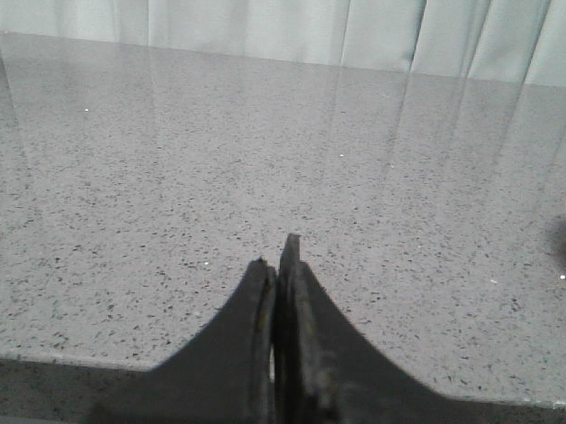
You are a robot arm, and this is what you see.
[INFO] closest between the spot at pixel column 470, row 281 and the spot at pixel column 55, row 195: the spot at pixel column 470, row 281
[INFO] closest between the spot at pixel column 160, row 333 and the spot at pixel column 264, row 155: the spot at pixel column 160, row 333
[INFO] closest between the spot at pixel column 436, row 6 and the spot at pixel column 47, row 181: the spot at pixel column 47, row 181
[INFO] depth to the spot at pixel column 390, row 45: 0.712 m
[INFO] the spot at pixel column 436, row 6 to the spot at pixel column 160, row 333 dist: 0.671 m
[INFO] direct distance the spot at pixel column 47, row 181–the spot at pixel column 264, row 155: 0.163 m
